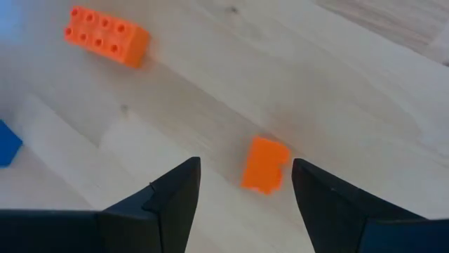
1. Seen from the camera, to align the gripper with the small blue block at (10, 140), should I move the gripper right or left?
left
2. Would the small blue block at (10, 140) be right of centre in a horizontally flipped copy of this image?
yes
